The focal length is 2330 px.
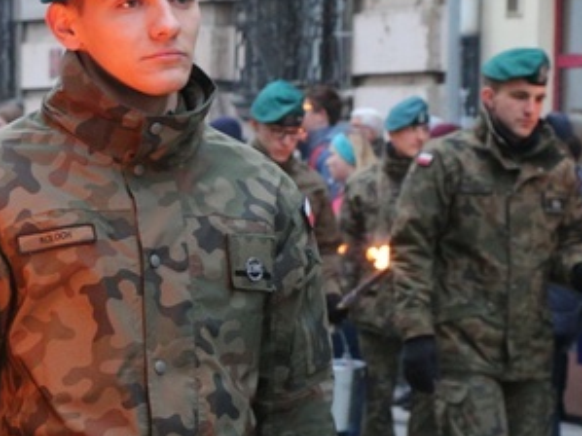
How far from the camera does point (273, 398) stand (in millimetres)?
3688

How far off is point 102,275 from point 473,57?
11562 mm

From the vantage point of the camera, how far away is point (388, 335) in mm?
10838

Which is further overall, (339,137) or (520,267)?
(339,137)

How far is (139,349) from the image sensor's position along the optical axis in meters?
3.49

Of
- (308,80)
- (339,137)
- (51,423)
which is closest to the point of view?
(51,423)

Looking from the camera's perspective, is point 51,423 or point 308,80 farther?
point 308,80

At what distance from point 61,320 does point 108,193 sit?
206 millimetres

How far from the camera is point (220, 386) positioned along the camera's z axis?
3.54 metres

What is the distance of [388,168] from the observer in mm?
11237

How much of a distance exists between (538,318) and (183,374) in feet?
12.7

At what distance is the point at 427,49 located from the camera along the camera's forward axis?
15.2 m

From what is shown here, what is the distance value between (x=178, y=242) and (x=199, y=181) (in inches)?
4.7

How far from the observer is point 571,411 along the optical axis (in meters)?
13.7

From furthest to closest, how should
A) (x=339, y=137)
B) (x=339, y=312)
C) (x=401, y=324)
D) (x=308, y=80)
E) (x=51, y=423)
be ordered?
(x=308, y=80), (x=339, y=137), (x=339, y=312), (x=401, y=324), (x=51, y=423)

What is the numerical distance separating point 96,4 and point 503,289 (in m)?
3.91

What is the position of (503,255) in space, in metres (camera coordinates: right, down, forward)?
(0.67, 0.12, 7.32)

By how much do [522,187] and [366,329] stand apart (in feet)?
12.2

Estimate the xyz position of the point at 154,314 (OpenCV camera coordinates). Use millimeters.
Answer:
(-205, 145, 3505)

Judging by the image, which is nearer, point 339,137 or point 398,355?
point 398,355

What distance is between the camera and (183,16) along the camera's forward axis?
11.7 feet

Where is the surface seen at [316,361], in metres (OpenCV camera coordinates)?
(0.04, 0.23, 3.73)

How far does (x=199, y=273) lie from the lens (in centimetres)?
354
